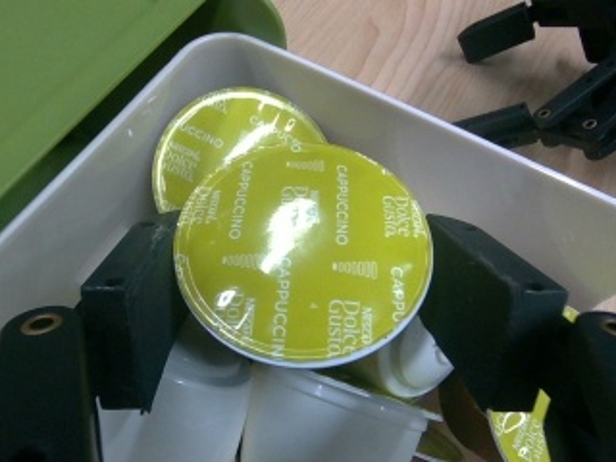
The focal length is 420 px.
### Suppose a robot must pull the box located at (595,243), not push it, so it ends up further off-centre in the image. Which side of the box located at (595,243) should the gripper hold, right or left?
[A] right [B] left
A

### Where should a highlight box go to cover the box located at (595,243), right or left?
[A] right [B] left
A

